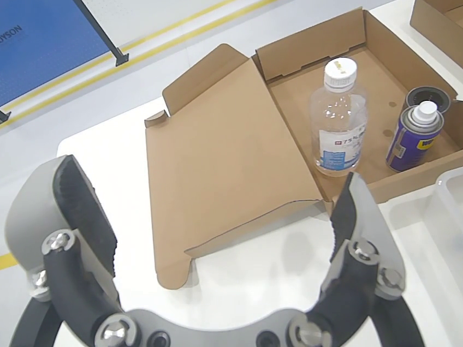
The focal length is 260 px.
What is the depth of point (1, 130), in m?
2.530
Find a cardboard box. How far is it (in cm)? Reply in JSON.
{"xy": [231, 165], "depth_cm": 41.0}
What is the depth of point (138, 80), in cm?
213.2
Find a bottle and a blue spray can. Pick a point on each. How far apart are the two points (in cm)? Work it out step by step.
Bottle: pixel (338, 105), depth ≈ 27.8 cm
Blue spray can: pixel (421, 124), depth ≈ 28.5 cm
Gap across the image ≈ 10.1 cm
Depth gap = 28.5 − 27.8 = 0.7 cm
Total distance = √(gap across the image² + depth gap²) = √(10.1² + 0.7²) = 10.1 cm
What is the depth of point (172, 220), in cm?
42.7
